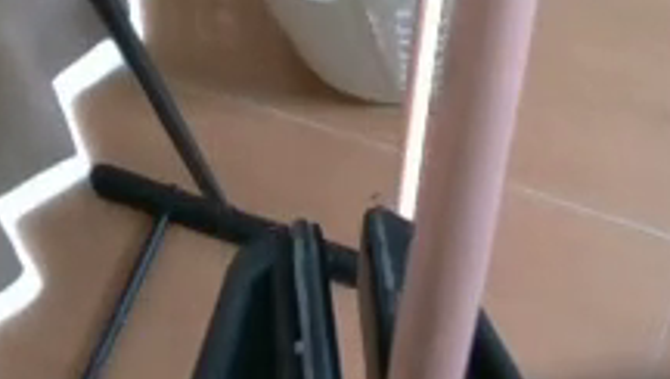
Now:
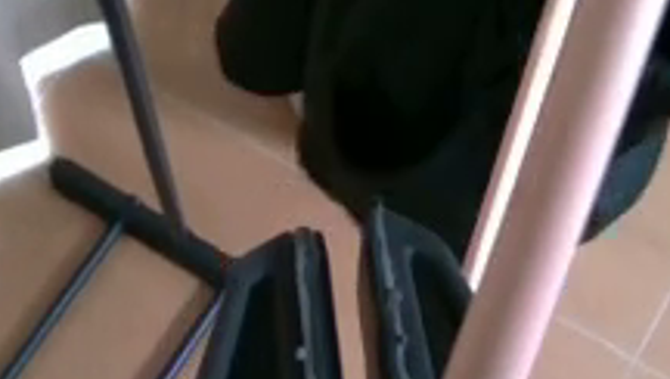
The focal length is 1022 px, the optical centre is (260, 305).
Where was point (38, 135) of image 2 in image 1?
[76, 148]
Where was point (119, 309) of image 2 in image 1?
[179, 296]
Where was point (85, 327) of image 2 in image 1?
[155, 321]
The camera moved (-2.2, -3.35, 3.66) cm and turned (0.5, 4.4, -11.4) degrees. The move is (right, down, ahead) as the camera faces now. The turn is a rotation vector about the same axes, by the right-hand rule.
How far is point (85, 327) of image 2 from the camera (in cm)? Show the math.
Match in image 1: (155, 321)
Lens distortion: small
With the camera's turn undone = (155, 321) rotated by (-0.5, -4.4, 11.4) degrees = (73, 301)
Shift in y = 301 − 327 = -26 px
Pixels from centre = 301 − 305 = -4 px
Depth = (focal length × move down − pixels from centre × move ahead) ÷ shift = (1022 × (-3.35) − (-4) × 3.66) ÷ (-26) = (-3423.7 − (-14.64)) ÷ (-26) = -3409.06 ÷ (-26) = 131.1 cm
